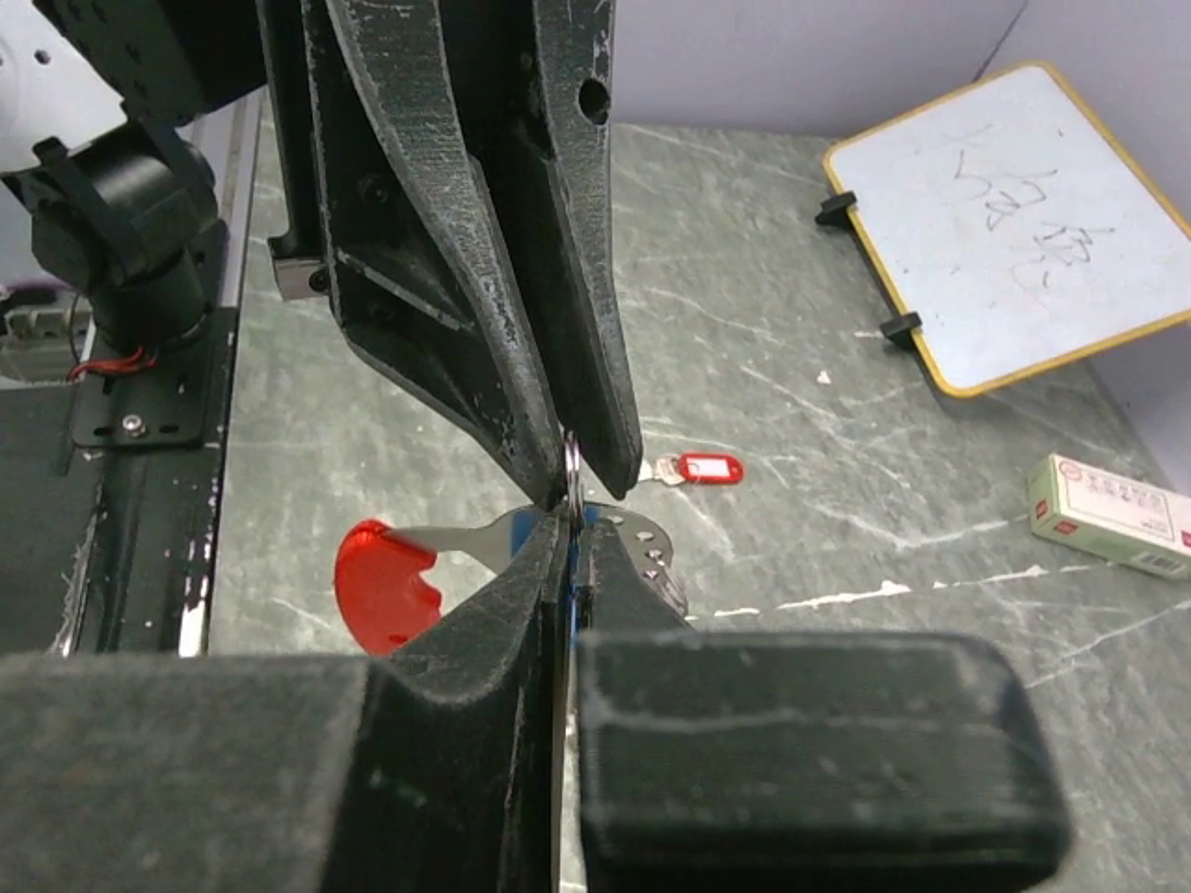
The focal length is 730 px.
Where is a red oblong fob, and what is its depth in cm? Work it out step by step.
Location: (696, 466)
Edge pixels: (678, 467), (741, 467)
Span in pixels = 741 - 678 = 63 px
Real span ≈ 4.6 cm
Depth = focal length · real span / span in pixels = 730 · 4.6 / 63 = 53.3 cm
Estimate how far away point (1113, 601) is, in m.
0.52
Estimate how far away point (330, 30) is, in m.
0.14
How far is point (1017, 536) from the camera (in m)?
0.54
